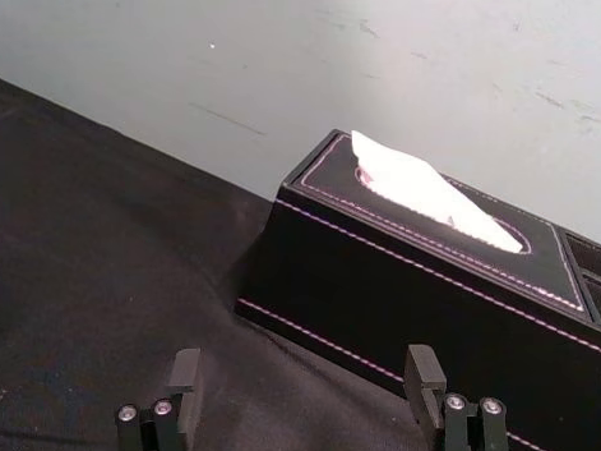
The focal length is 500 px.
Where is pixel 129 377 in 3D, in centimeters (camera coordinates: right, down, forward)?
(-8.5, 7.6, 24.8)

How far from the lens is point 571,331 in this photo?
25.5cm

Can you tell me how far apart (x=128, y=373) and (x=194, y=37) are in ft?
1.763

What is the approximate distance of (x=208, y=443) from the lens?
233 mm

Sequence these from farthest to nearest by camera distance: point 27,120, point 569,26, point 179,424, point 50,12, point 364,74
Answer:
point 50,12 → point 364,74 → point 569,26 → point 27,120 → point 179,424

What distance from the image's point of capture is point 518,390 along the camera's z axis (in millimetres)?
277

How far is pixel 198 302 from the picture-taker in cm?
30.9

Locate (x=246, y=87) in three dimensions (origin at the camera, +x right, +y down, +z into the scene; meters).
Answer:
(-0.073, -0.188, 0.677)

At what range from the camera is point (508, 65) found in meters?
0.578

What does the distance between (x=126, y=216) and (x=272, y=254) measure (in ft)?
0.428

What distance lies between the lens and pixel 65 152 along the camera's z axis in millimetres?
400

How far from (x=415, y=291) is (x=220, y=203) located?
19.9 cm

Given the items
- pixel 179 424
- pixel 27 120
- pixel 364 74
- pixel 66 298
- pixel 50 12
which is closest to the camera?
pixel 179 424

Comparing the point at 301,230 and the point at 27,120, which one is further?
the point at 27,120

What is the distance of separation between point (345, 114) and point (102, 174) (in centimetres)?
35.4

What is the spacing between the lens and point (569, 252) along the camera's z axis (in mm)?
325

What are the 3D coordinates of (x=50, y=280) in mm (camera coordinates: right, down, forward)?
(-144, 32, 281)

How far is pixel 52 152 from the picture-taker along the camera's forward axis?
0.393 m

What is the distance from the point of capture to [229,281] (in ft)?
1.098

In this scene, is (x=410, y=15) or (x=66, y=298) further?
(x=410, y=15)

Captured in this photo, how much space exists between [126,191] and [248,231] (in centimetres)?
9.9

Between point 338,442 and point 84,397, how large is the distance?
0.126 m

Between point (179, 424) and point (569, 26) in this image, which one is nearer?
point (179, 424)
